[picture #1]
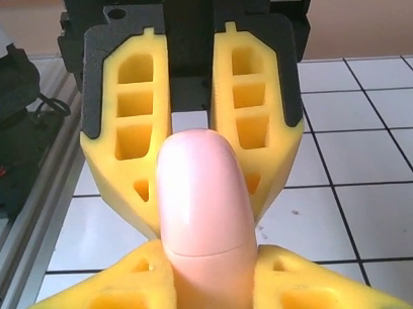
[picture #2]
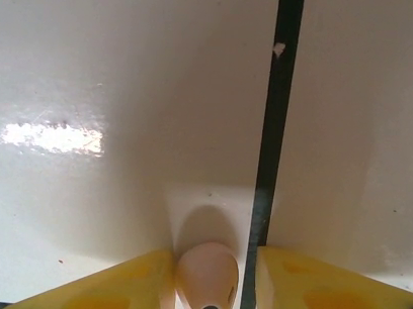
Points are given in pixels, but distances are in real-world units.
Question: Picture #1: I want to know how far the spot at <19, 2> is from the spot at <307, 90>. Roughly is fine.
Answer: About 53 centimetres

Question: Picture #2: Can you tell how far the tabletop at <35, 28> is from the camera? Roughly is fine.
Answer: About 7 centimetres

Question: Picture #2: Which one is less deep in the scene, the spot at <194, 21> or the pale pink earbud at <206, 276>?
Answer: The spot at <194, 21>

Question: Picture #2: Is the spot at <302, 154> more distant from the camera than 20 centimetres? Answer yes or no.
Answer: No

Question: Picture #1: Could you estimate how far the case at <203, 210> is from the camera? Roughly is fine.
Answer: About 8 centimetres

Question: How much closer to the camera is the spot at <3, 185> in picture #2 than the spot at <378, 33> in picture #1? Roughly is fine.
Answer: 65 centimetres

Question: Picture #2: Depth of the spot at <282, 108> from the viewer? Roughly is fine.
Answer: About 7 centimetres

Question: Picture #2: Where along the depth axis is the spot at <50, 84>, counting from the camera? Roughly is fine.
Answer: About 7 centimetres

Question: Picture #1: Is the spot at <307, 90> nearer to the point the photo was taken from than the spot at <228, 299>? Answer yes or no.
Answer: No

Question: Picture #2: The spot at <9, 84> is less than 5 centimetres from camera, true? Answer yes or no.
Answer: No

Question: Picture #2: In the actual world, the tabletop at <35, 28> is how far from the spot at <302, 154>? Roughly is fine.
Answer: About 5 centimetres

